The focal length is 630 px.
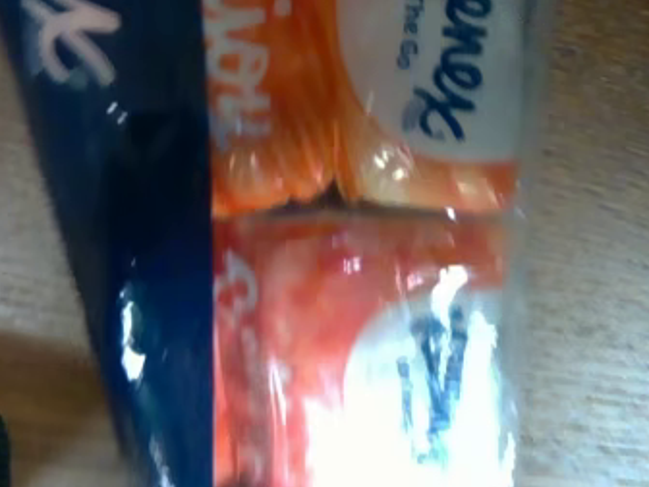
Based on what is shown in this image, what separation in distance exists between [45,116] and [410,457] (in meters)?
0.071

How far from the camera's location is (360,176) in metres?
0.079

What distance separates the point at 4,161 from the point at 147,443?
81 millimetres

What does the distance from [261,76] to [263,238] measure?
0.022 m

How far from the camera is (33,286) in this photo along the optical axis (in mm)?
160

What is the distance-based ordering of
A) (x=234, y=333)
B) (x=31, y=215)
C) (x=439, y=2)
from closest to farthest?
(x=439, y=2) → (x=234, y=333) → (x=31, y=215)

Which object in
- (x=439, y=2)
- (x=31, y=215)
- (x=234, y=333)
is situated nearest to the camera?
(x=439, y=2)

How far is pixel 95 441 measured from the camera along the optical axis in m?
0.180

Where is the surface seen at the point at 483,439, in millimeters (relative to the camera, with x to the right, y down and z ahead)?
(25, 31, 98)

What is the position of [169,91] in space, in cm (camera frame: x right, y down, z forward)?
(-1.8, -1.7, 7.3)

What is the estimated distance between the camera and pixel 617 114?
13.0 centimetres

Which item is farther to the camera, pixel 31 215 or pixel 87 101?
pixel 31 215

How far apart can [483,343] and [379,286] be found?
0.018 metres

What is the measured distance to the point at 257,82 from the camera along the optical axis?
7.3 cm

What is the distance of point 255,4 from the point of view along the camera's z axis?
2.69 inches

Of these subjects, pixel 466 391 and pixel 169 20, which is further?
pixel 466 391

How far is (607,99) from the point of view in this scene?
5.07 inches

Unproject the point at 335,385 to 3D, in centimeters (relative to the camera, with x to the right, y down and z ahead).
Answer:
(0.2, 2.1, 9.4)

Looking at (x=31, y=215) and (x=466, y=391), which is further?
(x=31, y=215)

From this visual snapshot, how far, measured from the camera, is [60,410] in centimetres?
17.6

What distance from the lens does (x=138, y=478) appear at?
0.337ft

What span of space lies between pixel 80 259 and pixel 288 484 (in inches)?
1.87
